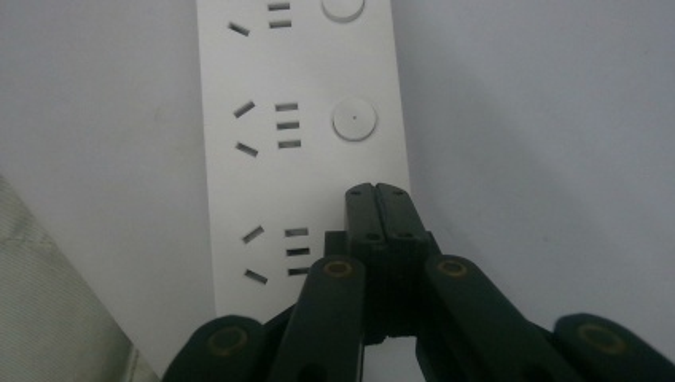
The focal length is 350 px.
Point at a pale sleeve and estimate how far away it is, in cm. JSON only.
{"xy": [56, 304], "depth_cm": 14.1}
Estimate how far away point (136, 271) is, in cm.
14.2
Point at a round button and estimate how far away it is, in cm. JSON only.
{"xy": [351, 120], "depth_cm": 11.3}
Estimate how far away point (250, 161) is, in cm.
11.4
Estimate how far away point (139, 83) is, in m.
0.146
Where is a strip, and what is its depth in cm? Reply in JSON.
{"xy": [293, 159], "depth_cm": 11.4}
